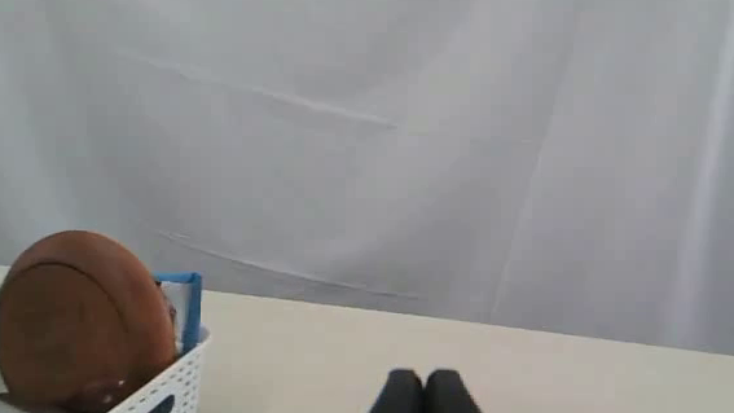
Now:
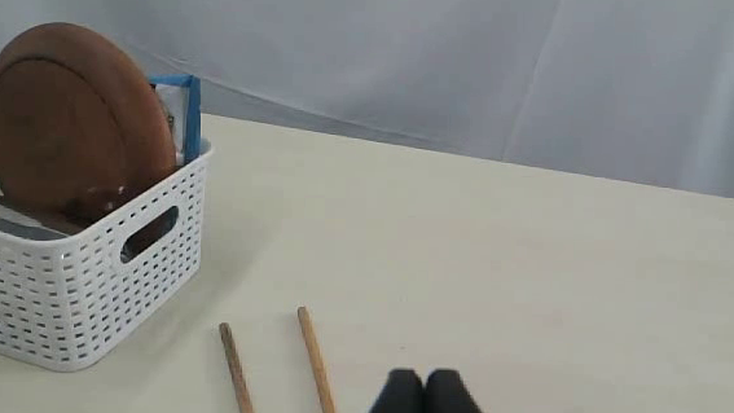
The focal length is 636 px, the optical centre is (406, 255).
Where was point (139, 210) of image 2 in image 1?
[137, 403]
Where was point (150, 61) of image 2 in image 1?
[153, 236]
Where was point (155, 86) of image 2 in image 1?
[160, 283]
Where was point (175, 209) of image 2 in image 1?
[172, 397]
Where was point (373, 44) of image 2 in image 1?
[362, 215]
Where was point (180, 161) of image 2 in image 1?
[180, 349]
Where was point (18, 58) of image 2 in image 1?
[35, 262]
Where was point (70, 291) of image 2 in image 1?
out of view
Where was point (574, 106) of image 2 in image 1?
[553, 266]
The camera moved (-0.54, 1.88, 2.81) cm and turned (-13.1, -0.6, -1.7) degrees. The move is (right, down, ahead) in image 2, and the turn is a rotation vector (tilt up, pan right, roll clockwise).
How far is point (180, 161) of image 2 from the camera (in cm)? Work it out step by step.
Same point in image 1: (180, 349)
Lens distortion: small
Without the rotation = (180, 349) rotated by (13.1, 0.6, 1.7) degrees = (188, 196)
Shift in y = 196 - 161 = 35 px
Pixels from centre = 196 - 255 = -59 px
Depth = (focal length * move down - pixels from centre * move ahead) / shift = (636 * 1.88 - (-59) * 2.81) / 35 = (1195.68 - (-165.79)) / 35 = 1361.47 / 35 = 38.9 cm
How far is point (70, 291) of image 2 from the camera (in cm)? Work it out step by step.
Same point in image 1: out of view, so can't triangulate
Depth by eye ~ 32.3 cm
